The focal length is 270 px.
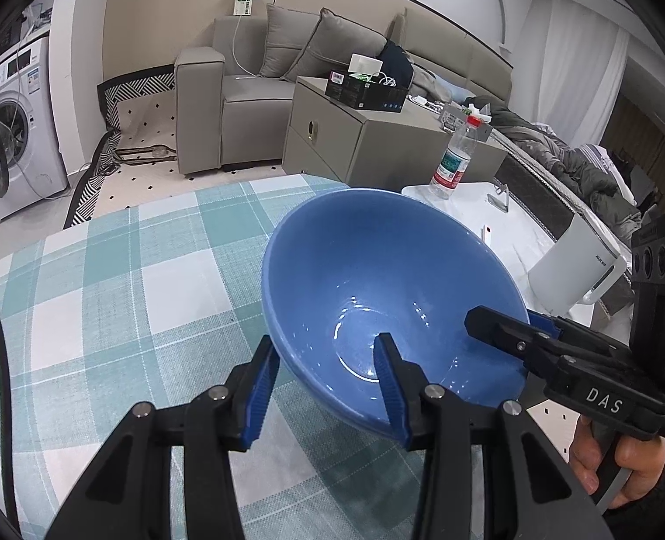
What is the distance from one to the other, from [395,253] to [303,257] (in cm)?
8.2

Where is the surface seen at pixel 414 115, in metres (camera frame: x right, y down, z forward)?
(0.239, -0.444, 0.655)

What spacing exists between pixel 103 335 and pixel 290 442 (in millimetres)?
181

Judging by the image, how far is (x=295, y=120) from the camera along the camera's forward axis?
79.5 centimetres

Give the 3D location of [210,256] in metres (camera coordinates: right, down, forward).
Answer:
(-0.121, -0.014, 0.246)

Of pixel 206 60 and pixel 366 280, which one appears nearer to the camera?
pixel 366 280

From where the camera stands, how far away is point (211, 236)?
263mm

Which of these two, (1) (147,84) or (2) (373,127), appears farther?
(1) (147,84)

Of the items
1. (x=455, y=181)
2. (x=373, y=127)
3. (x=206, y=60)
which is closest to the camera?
(x=373, y=127)

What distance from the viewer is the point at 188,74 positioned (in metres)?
0.648

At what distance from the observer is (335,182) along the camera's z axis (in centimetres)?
38.0

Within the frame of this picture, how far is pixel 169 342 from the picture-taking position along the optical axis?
0.599ft

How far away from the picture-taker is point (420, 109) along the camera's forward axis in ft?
2.505

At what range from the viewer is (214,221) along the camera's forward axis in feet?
0.907

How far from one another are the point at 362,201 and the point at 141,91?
70.20 inches

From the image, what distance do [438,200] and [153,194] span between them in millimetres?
1065

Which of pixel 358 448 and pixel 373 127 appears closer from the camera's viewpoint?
pixel 358 448

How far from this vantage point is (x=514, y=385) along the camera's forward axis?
0.114 meters

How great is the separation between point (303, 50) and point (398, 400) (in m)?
1.465

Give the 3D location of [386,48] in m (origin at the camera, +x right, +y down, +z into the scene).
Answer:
(0.300, -1.201, 1.062)

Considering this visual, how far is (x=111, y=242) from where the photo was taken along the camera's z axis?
0.728ft

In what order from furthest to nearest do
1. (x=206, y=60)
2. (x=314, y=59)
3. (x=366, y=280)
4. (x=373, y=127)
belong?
(x=314, y=59), (x=206, y=60), (x=373, y=127), (x=366, y=280)

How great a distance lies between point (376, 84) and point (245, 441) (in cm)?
66.5
